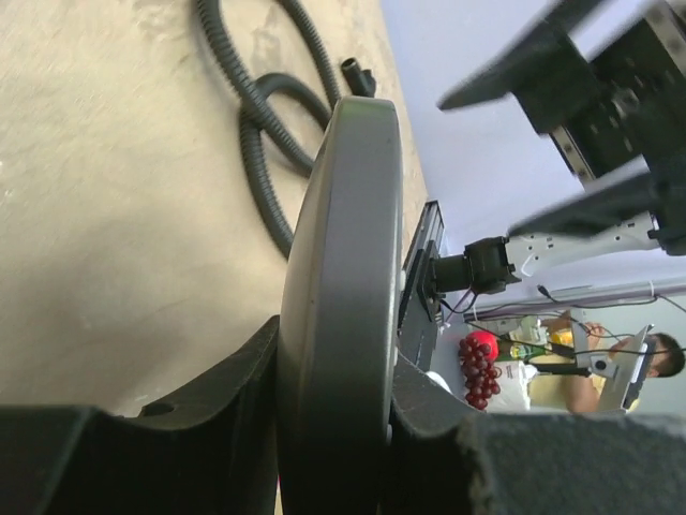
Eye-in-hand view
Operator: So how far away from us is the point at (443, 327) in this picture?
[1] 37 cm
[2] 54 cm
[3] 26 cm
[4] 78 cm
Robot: [4] 78 cm
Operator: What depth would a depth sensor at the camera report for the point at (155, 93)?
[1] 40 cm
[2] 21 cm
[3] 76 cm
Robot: [2] 21 cm
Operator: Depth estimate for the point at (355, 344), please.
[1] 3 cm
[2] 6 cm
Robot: [2] 6 cm
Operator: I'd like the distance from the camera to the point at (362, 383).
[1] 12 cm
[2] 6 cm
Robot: [2] 6 cm
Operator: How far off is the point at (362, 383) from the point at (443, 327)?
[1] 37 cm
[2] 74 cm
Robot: [2] 74 cm
